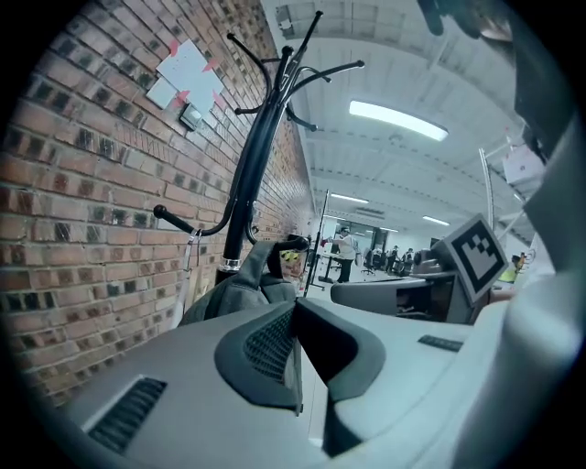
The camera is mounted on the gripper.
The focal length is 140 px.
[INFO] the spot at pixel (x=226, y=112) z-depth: 0.501 metres
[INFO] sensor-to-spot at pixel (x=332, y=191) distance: 3.766 metres
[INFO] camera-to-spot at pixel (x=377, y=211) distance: 3.575 metres
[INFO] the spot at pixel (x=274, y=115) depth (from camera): 0.234 metres
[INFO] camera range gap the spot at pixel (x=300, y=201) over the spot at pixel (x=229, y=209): 2.393 metres
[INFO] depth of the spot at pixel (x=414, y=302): 0.092 metres
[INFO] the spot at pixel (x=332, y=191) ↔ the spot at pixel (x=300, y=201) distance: 1.609 metres
